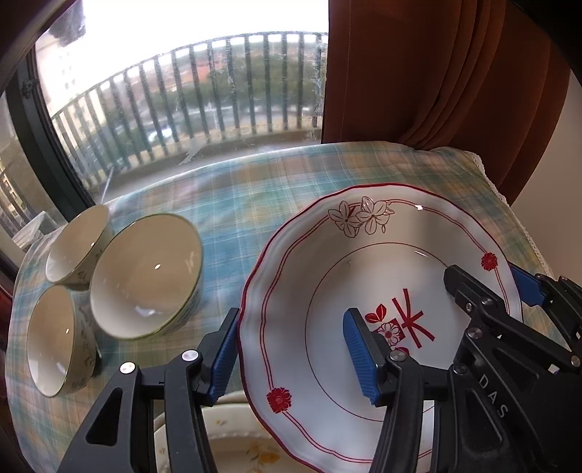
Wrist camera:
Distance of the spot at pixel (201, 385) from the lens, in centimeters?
It's roughly 6.5 centimeters from the lens.
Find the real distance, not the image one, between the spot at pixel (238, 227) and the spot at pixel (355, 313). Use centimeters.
About 19.6 centimeters.
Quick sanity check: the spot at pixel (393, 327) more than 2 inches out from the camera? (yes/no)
Yes
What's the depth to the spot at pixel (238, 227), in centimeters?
About 26.7 centimeters from the camera.
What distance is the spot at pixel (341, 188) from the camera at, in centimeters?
Close to 30.8 centimeters.
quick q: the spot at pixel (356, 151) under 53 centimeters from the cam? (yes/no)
Yes
